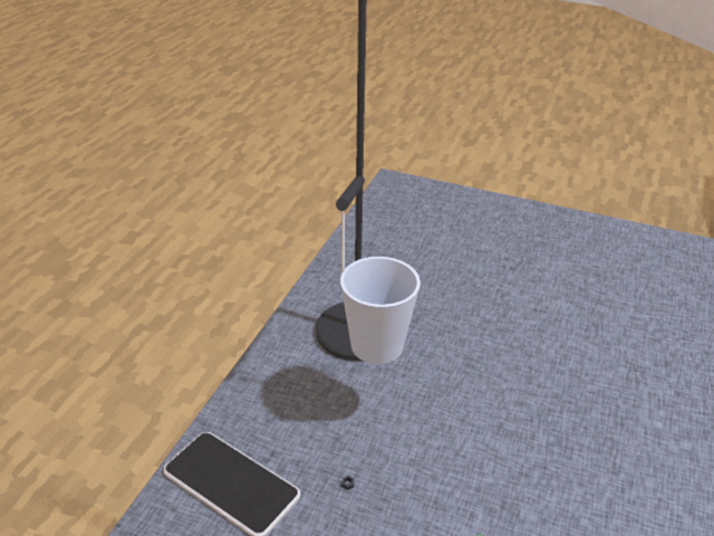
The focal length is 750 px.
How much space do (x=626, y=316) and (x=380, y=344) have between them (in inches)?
16.93

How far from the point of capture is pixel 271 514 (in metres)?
0.774

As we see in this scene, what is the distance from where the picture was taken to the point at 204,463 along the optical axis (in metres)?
0.823

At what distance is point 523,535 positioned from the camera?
30.20 inches

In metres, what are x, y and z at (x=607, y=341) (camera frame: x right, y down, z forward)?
(0.333, 0.097, 0.998)

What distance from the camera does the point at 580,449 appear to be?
2.805 ft

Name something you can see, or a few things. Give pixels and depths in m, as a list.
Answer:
- cup [378,322]: 0.759 m
- phone [232,484]: 0.802 m

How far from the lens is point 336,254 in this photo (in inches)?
45.02

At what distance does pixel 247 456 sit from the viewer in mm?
833

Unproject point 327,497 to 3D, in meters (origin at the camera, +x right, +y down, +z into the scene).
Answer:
(-0.032, 0.245, 0.800)

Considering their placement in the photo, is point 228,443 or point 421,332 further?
point 421,332

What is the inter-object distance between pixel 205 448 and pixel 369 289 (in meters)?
0.256

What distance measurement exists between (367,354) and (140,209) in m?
2.082

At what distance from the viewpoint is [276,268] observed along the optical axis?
243.7 cm

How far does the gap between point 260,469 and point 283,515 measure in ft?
0.202

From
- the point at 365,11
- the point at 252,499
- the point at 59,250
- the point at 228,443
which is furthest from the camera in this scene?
the point at 59,250

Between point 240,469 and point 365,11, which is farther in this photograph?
point 240,469

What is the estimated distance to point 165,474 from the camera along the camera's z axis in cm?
81.4
